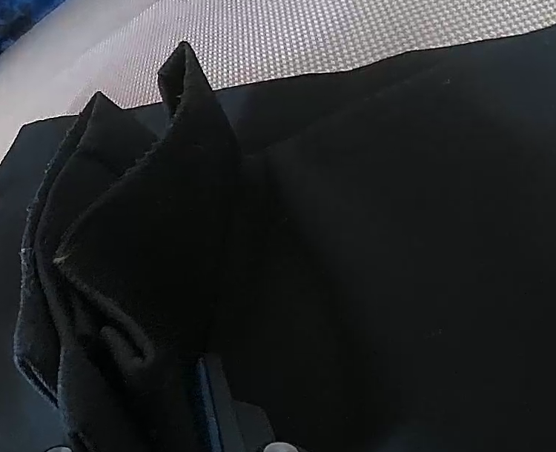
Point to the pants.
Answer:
(134, 224)

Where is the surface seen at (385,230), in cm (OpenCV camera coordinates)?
(3.1, 0.1, 13.1)

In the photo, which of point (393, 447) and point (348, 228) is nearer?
point (393, 447)

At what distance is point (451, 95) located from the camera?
0.14 metres

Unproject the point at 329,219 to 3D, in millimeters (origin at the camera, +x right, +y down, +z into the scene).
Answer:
(16, -2, 140)

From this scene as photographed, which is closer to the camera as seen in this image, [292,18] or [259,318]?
[259,318]

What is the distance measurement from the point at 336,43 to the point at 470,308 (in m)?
0.12

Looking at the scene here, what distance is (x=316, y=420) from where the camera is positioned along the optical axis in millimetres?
118

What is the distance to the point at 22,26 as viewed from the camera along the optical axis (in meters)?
0.44

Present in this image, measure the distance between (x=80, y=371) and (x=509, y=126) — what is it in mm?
131

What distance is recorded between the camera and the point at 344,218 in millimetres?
138

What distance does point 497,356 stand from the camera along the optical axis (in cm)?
10.3

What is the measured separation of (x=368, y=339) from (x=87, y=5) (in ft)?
1.30

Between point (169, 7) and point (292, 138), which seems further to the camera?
point (169, 7)

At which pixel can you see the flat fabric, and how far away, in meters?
(497, 232), 0.115 meters

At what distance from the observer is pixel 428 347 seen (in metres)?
0.11

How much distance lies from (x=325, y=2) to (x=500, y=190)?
0.13 m

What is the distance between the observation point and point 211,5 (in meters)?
0.24

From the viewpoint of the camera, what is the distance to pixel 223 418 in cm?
8.8
